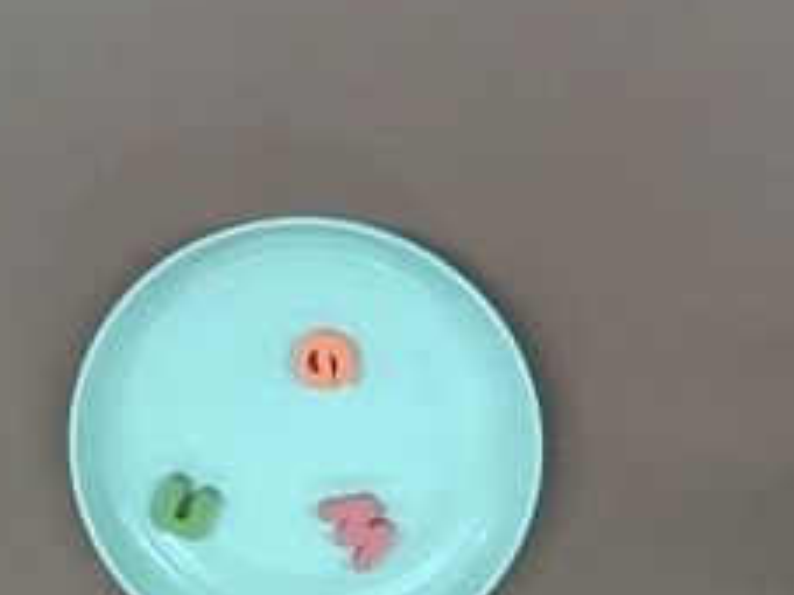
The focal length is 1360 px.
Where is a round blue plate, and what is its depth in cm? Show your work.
Position in the image: (197, 400)
Endpoints: (71, 446), (540, 446)
Apparent span = 540 - 71 = 469 px
Physical span: about 19.7 cm
Depth = focal length * physical span / apparent span = 1360 * 19.7 / 469 = 57.1 cm
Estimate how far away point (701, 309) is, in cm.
57.6
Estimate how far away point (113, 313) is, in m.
0.560
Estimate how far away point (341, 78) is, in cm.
56.9
